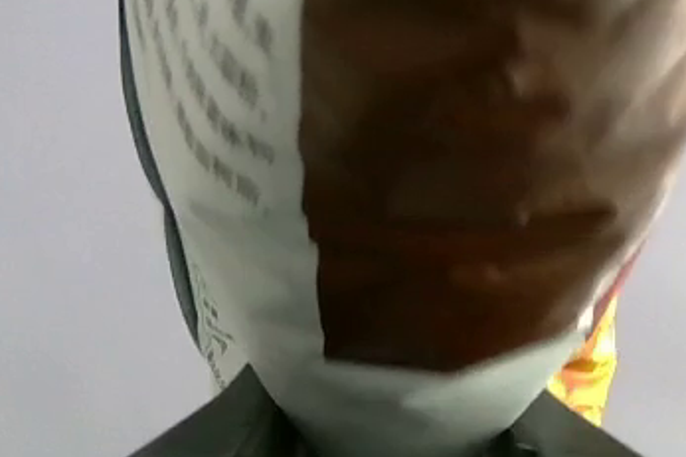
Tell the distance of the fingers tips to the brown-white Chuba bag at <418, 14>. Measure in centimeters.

9.4 cm.

